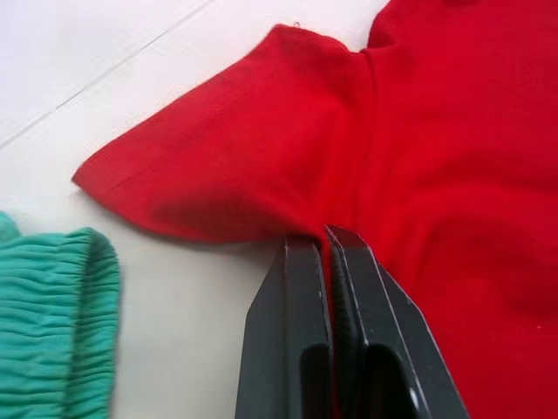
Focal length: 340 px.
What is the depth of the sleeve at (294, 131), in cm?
12.8
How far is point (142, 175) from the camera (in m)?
0.121
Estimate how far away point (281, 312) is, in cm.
6.1
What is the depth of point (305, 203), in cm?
9.5
